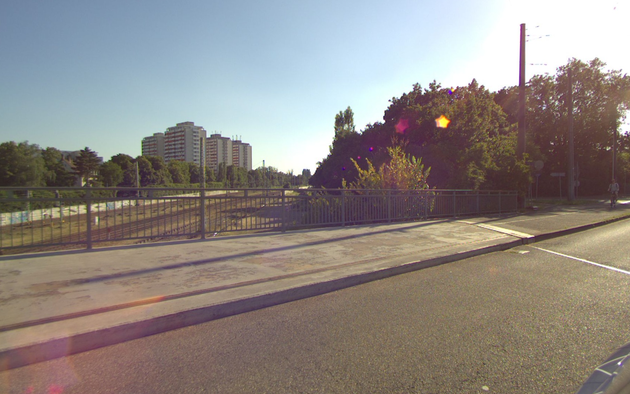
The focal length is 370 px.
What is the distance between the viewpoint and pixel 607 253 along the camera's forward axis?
28.5 feet

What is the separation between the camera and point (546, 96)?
2004 inches

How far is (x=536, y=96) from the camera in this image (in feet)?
170

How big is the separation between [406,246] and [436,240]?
1.28 meters

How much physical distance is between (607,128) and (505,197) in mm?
38851

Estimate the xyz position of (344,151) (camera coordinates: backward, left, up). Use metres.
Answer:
(-26.54, -2.13, 3.13)

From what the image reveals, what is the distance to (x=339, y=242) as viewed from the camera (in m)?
8.57

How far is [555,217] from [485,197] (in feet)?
13.3

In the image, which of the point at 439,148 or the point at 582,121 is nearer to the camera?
the point at 439,148

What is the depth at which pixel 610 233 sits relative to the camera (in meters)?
12.3

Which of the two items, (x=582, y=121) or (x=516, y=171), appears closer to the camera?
(x=516, y=171)

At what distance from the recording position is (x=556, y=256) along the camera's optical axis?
323 inches

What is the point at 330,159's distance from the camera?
27182mm

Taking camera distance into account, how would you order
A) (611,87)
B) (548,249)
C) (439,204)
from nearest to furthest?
(548,249) → (439,204) → (611,87)

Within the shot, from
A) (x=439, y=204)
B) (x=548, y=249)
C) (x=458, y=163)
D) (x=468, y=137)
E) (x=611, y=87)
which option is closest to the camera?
(x=548, y=249)

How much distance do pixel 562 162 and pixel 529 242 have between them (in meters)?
50.7

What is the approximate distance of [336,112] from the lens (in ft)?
165

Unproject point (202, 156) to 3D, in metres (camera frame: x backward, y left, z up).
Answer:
(-55.42, 16.96, 5.89)

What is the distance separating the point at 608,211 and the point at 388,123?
653 inches

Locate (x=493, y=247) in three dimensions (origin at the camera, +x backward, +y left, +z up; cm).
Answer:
(-897, -429, -116)

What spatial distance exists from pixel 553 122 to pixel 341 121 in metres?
27.2

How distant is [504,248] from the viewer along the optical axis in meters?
9.35
